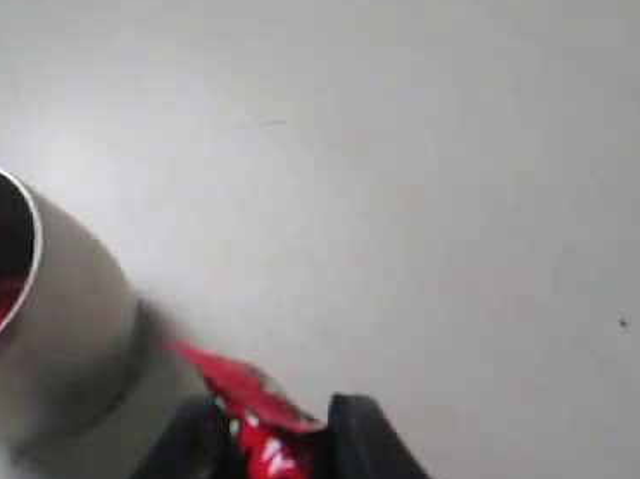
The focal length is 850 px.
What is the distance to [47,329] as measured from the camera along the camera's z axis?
226 mm

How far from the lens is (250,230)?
0.300 m

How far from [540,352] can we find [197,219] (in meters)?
0.127

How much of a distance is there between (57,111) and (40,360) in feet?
0.493

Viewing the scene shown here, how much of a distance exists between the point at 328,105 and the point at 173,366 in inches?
4.37

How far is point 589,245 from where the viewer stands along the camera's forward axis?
0.882 ft

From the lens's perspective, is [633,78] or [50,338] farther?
[633,78]

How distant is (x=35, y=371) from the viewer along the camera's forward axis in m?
0.229

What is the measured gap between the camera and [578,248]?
269 millimetres

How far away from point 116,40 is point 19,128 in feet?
0.180

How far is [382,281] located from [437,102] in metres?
0.071

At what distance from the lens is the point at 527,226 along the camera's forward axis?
0.907 ft

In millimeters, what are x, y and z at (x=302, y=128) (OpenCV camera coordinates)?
(-6, -41, 314)

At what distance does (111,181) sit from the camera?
1.063 ft

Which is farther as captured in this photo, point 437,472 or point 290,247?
point 290,247

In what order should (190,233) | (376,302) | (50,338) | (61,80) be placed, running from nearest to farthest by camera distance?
(50,338), (376,302), (190,233), (61,80)

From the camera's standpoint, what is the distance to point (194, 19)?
0.351 m

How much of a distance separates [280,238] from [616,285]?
0.359ft

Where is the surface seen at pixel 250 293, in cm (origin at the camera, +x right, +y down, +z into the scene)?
(-2.4, 1.9, 28.9)

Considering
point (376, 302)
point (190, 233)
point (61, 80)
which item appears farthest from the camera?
point (61, 80)

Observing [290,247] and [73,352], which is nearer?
[73,352]

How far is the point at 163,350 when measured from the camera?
0.941ft

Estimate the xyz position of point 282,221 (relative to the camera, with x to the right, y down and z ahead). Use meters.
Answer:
(-0.013, -0.006, 0.298)
